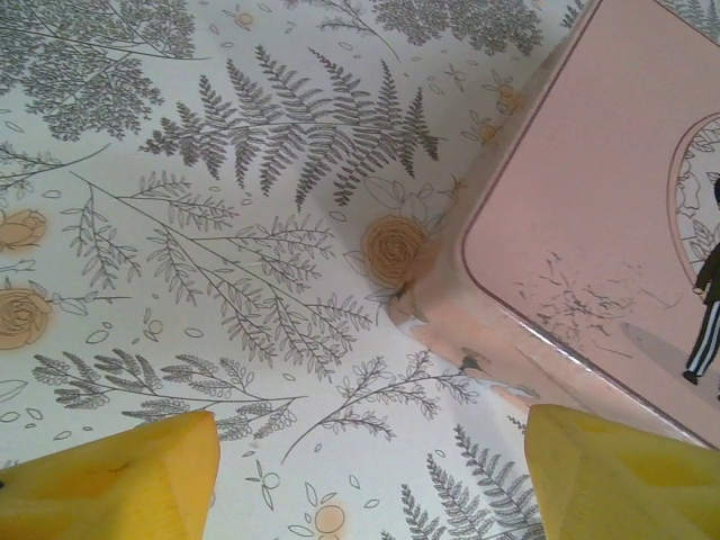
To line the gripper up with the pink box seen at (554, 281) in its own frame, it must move 0.2 inches up.
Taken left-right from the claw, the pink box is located 2.4 inches to the right.
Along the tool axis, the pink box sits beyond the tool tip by 2.4 inches.
